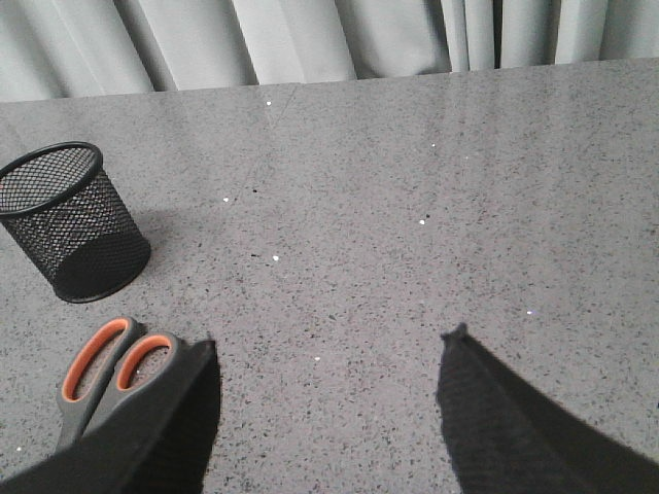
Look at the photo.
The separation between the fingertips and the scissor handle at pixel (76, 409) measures 0.268 m.
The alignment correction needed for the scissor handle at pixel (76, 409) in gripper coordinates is 0.159 m to the left and 0.142 m down.
